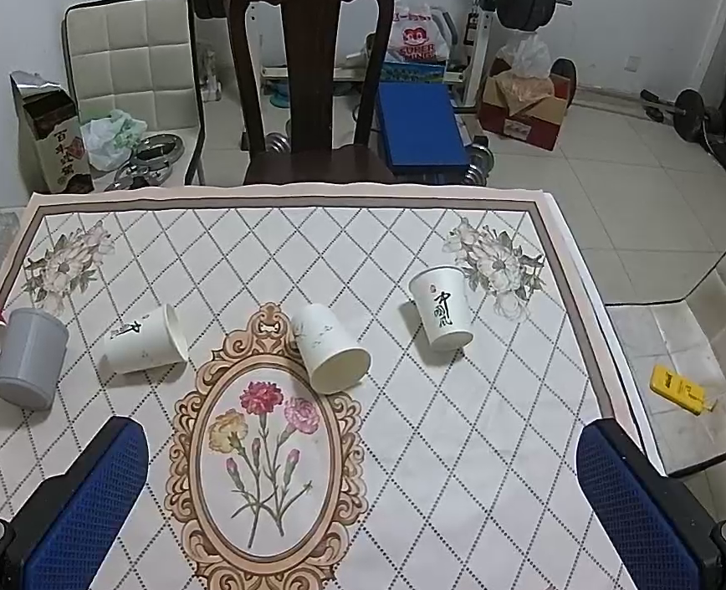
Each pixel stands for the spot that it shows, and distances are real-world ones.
[INFO] est. distance the point at (234, 207) to the point at (684, 319): 104 centimetres
[INFO] camera depth of the point at (234, 207): 78 centimetres
[INFO] estimated 3D distance, the point at (252, 467) to the point at (583, 99): 281 centimetres
[INFO] camera-to-point at (252, 467) distance: 53 centimetres
[INFO] spatial distance the point at (416, 586) to the point at (386, 558): 4 centimetres
[INFO] the point at (416, 586)-the point at (583, 99) closer to camera: the point at (416, 586)
[INFO] camera-nearest of the point at (684, 319) and the point at (386, 558): the point at (386, 558)
[INFO] range to the point at (63, 228): 73 centimetres
